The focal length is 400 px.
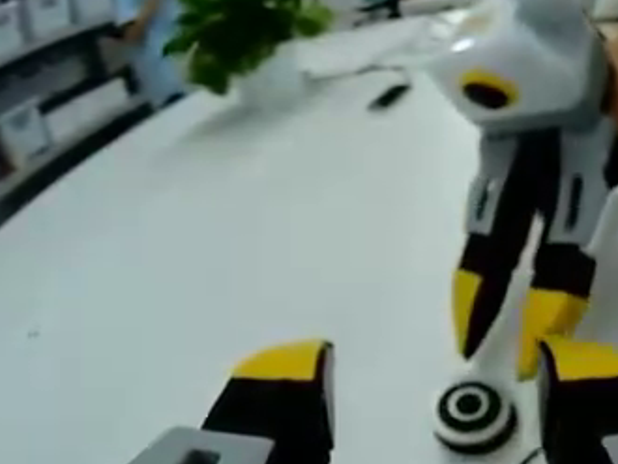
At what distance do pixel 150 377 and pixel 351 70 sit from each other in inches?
33.59

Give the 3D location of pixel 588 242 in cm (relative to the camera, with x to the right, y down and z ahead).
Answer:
(12.1, 0.9, 14.4)

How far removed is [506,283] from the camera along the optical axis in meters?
0.201

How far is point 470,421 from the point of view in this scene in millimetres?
165

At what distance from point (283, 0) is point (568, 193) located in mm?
699

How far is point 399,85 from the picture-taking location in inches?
27.34

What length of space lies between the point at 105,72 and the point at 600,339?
3.141 metres

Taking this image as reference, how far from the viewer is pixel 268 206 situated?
45.3cm

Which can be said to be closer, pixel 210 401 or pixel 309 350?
pixel 309 350

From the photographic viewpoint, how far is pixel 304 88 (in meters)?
0.896

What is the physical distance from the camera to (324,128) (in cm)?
62.3

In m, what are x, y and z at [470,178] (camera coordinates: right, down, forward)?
(0.161, -0.052, 0.372)

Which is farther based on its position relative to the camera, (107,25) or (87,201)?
(107,25)

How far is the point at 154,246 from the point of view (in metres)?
0.460

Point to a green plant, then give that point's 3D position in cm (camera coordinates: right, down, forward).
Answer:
(240,27), at (-15.1, -37.6, 68.6)

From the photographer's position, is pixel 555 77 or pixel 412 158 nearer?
pixel 555 77

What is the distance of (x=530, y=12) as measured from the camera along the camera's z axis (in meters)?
0.127
